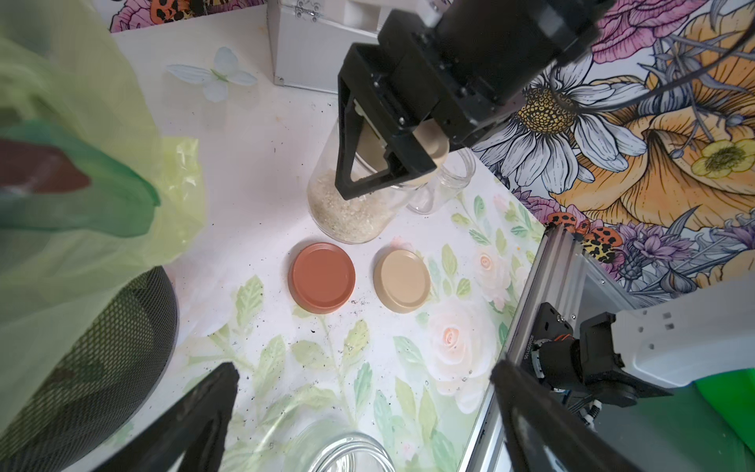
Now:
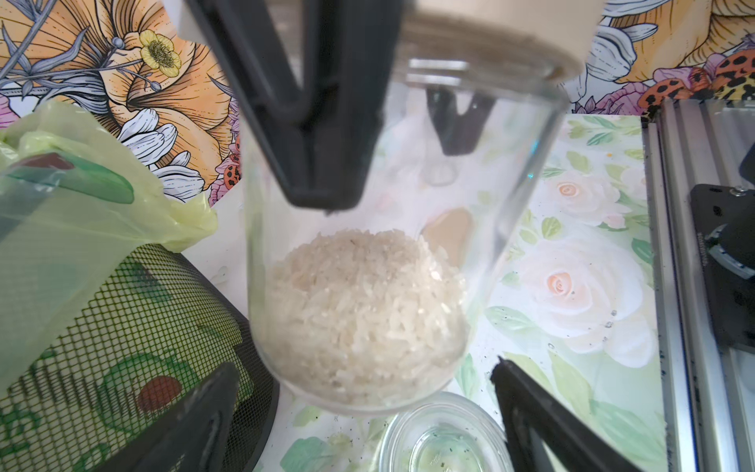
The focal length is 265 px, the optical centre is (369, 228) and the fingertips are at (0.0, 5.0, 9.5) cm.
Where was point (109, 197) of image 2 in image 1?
[124, 232]
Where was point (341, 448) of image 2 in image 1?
[234, 425]
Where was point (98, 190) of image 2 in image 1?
[111, 228]
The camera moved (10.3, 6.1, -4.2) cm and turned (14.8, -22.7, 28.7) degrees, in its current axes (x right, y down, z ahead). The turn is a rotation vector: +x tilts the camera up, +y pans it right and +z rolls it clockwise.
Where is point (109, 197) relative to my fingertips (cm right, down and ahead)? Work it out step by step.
Same point in image 1: (124, 232)
Lens distortion: small
With the camera's turn undone = (124, 232) rotated by (-14.8, 22.7, -28.7) degrees = (299, 371)
Shift in x = 299 − 109 = 190 px
Pixels from centre = 299 − 369 = -70 px
Depth = (focal length × move right − pixels from centre × move ahead) / shift = (265 × 10.3 − (-70) × (-4.2)) / 190 = (2729.5 − 294) / 190 = 2435.5 / 190 = 12.8 cm
Right of the camera = (x − centre x) × depth / focal length = (109 − 369) × 12.8 / 265 = -12.6 cm
Down from the camera = (y − centre y) × depth / focal length = (197 − 228) × 12.8 / 265 = -1.5 cm
Offset = (right, down, depth) − fingertips = (-12.6, -1.5, 12.8) − (0.0, 5.0, 9.5) = (-12.6, -6.5, 3.3) cm
Is that point where the fingertips would close? no
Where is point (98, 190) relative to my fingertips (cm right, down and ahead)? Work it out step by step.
Same point in image 1: (111, 228)
Lens distortion: small
With the camera's turn undone = (111, 228) rotated by (-14.8, 22.7, -28.7) degrees = (290, 371)
Shift in x = 290 − 98 = 192 px
Pixels from centre = 290 − 369 = -79 px
Depth = (focal length × move right − pixels from centre × move ahead) / shift = (265 × 10.3 − (-79) × (-4.2)) / 192 = (2729.5 − 331.8) / 192 = 2397.7 / 192 = 12.5 cm
Right of the camera = (x − centre x) × depth / focal length = (98 − 369) × 12.5 / 265 = -12.8 cm
Down from the camera = (y − centre y) × depth / focal length = (190 − 228) × 12.5 / 265 = -1.8 cm
Offset = (right, down, depth) − fingertips = (-12.8, -1.8, 12.5) − (0.0, 5.0, 9.5) = (-12.8, -6.8, 3.0) cm
Is that point where the fingertips would close? no
